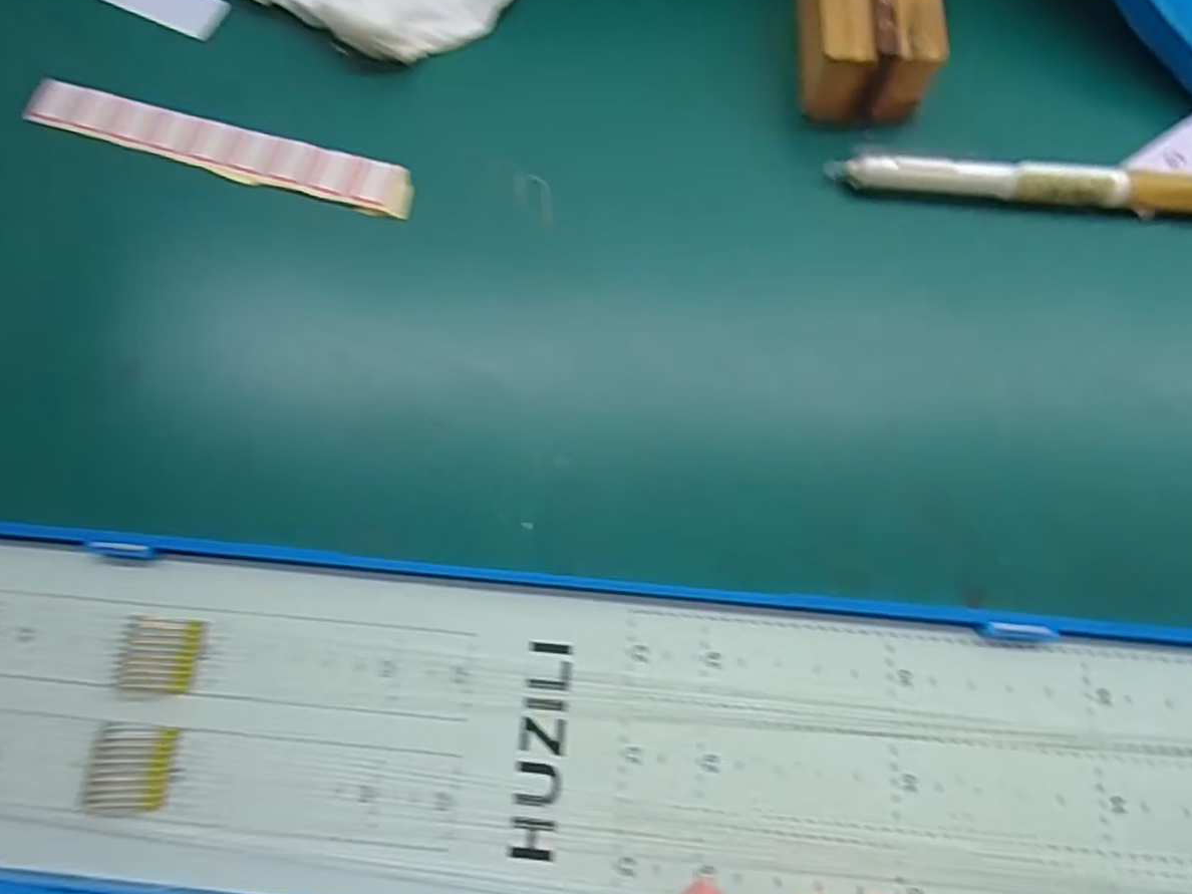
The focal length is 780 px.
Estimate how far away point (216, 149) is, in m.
0.263
